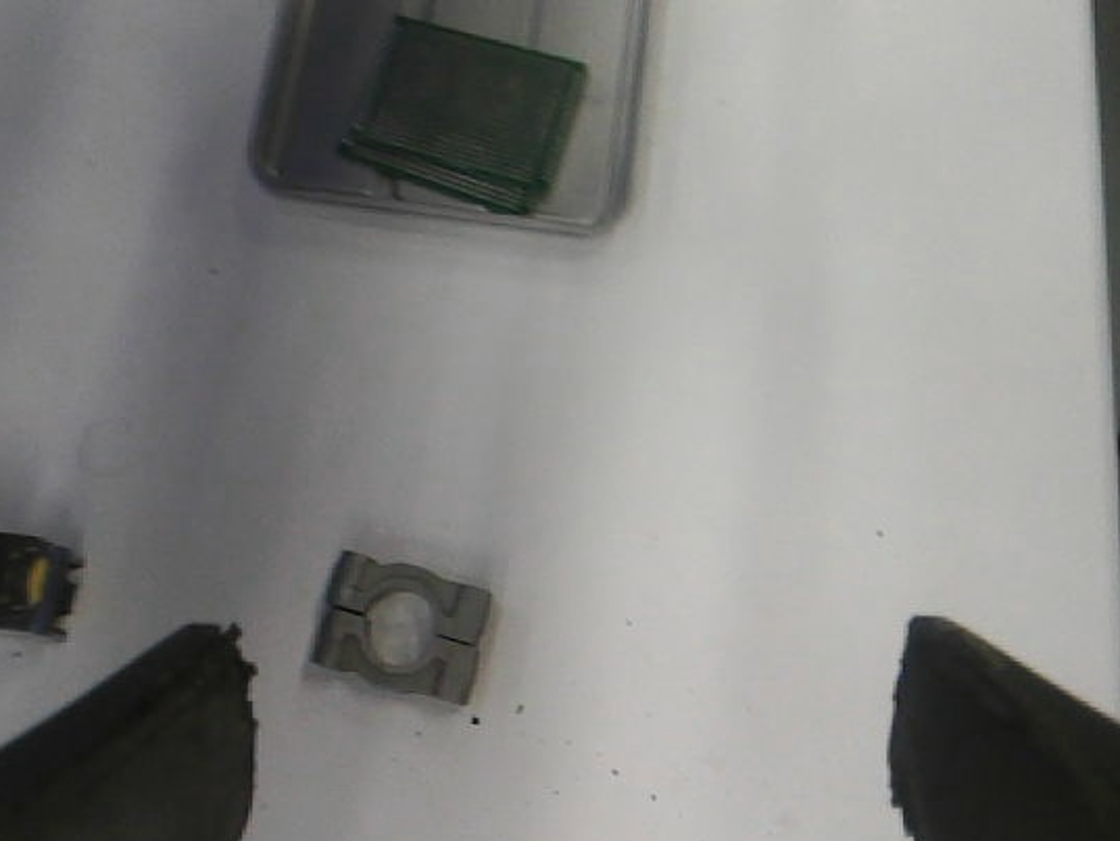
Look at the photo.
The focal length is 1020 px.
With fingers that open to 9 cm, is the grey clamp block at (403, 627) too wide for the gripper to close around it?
No
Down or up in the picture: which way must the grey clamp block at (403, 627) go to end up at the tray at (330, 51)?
Up
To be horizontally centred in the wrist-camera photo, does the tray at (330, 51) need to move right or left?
Right
